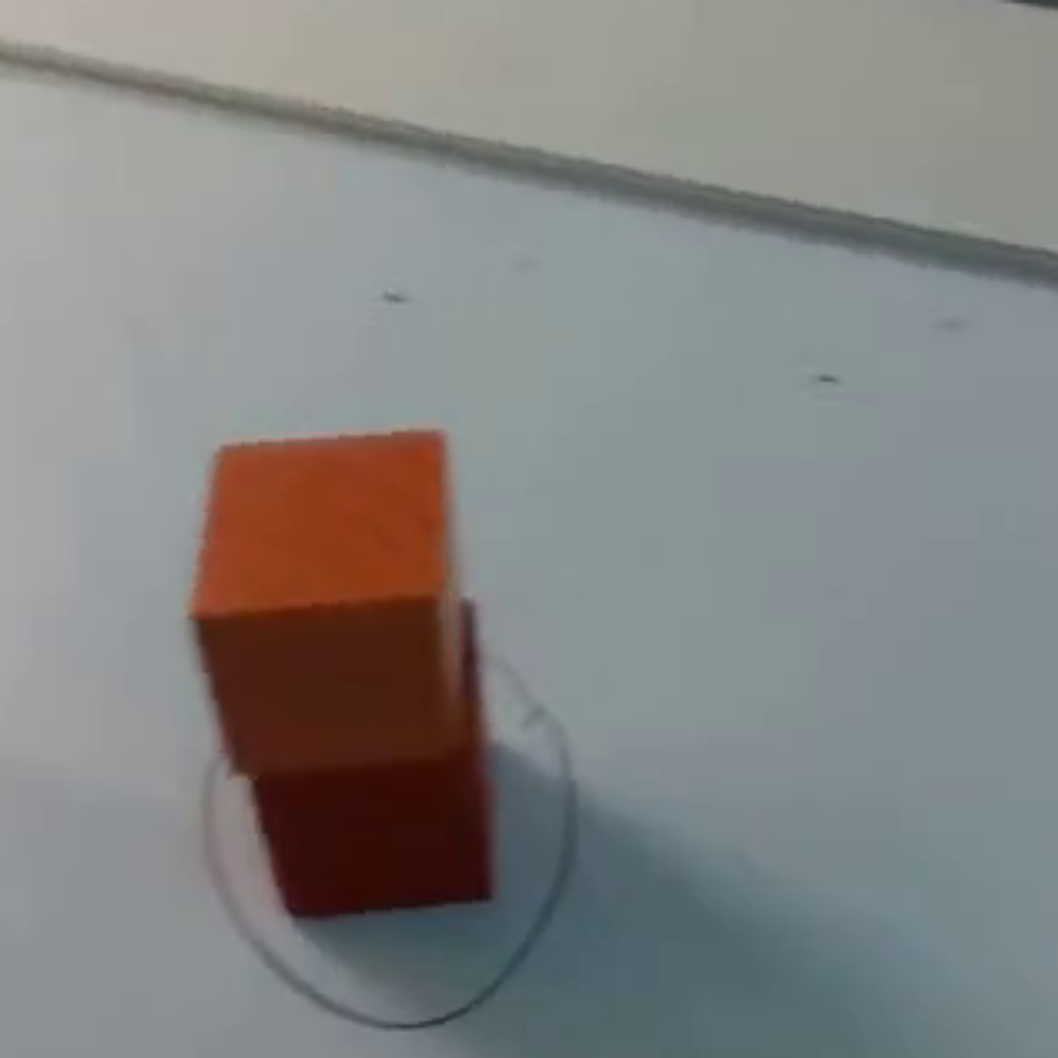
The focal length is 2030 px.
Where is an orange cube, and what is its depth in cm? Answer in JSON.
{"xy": [329, 577], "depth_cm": 39.8}
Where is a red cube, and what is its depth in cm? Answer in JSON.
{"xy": [376, 832], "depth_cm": 44.7}
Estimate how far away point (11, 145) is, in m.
0.70
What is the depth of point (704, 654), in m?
0.52
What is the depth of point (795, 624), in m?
0.53
